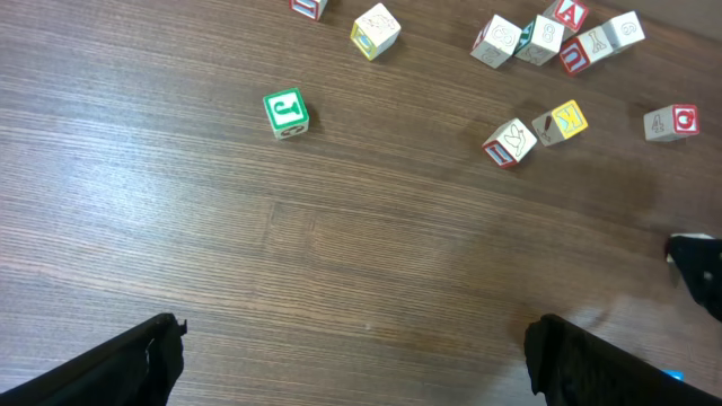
what depth is the spot at pixel <426, 21> at Answer: 35.9 centimetres
Is the spot at pixel <552, 327> or the spot at pixel <179, 137> the nearer one? Answer: The spot at pixel <552, 327>
Measure how much further back the spot at pixel <414, 307> is relative to the spot at pixel <75, 387>. Answer: 26.9 centimetres
Quick one: depth of the spot at pixel <399, 150>? Answer: 34.2 centimetres
Guess how far the spot at pixel <367, 62> is from the lens. Answer: 34.5 centimetres
